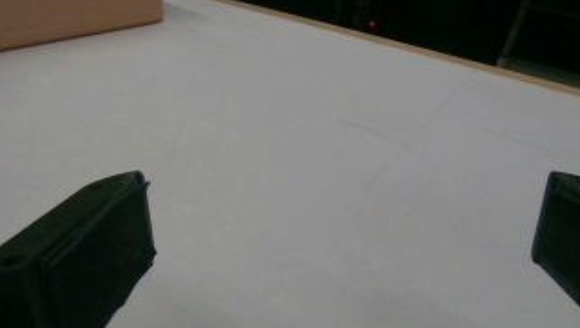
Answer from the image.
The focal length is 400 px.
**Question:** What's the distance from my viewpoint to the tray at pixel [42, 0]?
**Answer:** About 367 millimeters.

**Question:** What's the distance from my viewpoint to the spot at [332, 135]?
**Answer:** About 275 millimeters.

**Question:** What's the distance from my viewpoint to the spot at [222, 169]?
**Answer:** About 232 millimeters.

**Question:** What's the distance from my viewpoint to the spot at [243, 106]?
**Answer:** About 305 millimeters.

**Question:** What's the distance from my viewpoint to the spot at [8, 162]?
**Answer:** About 226 millimeters.

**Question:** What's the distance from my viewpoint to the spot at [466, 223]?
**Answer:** About 204 millimeters.

